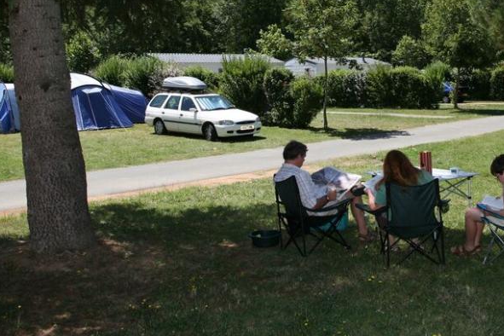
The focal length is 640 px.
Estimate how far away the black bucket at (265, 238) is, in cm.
688.7
